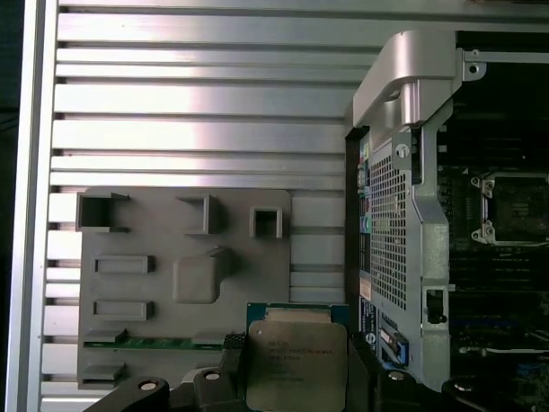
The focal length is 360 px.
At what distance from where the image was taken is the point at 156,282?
37.1 cm

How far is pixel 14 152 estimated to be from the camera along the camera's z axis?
4.016ft

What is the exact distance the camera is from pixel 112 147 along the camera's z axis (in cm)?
38.5

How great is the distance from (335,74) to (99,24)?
0.267 m

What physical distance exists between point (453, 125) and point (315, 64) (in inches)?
6.24

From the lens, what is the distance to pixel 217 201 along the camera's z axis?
37.7 centimetres

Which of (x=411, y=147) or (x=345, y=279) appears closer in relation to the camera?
(x=411, y=147)

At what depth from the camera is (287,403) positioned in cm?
14.9

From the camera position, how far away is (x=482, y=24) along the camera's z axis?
395 mm

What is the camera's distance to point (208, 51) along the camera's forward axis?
0.391 meters

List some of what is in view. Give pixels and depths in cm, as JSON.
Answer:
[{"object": "cpu", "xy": [295, 365], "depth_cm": 15.0}, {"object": "tabletop", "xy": [197, 97], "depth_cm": 38.8}, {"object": "tray", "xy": [260, 296], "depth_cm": 37.1}]

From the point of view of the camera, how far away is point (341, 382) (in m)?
0.150

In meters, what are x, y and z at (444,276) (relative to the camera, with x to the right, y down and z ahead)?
(0.101, 0.042, 0.210)

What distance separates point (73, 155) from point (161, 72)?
13.2 cm

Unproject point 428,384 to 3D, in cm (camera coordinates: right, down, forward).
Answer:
(9.0, 10.5, 20.6)

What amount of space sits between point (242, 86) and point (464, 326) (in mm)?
329

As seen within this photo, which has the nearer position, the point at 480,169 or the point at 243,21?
the point at 480,169

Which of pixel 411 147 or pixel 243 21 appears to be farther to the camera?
pixel 243 21
